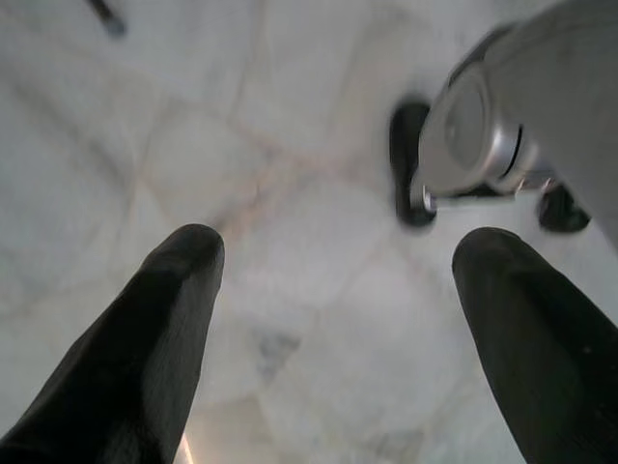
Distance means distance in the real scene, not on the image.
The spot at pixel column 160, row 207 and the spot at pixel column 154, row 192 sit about 2.5 centimetres from each other.
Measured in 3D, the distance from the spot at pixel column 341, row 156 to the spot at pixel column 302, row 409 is 47.1 centimetres.
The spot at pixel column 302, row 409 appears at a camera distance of 72.8 centimetres.
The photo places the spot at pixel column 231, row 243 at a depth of 64.3 centimetres.
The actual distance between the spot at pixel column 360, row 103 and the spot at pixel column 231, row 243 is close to 29.9 centimetres.
